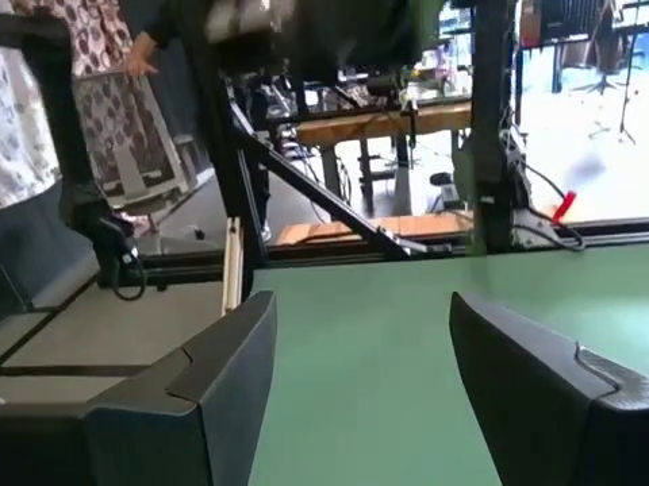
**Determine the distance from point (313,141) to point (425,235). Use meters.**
1.049 meters

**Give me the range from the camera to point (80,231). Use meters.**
0.676 meters

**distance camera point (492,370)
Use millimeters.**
85 millimeters

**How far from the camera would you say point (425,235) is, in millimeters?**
694 millimeters

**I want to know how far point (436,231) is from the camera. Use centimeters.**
70.3 centimeters

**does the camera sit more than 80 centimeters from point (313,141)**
yes

